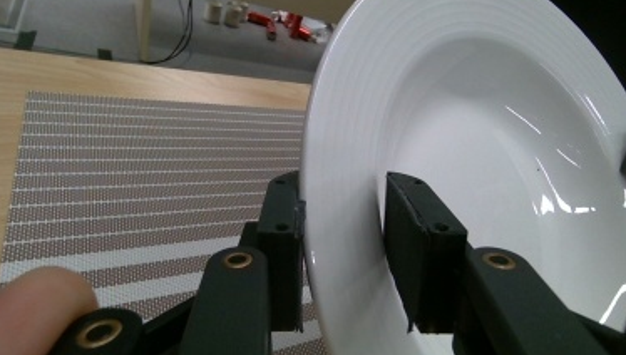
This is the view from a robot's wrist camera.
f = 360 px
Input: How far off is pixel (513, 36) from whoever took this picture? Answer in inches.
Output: Approximately 7 in.
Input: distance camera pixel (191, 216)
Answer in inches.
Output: It's about 10 in away.
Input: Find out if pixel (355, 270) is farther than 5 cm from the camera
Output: Yes
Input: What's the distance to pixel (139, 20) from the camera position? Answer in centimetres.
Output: It's 147 cm away.
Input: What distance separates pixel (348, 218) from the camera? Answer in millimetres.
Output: 94 mm from the camera.
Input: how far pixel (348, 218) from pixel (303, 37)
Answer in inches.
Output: I get 90 in.
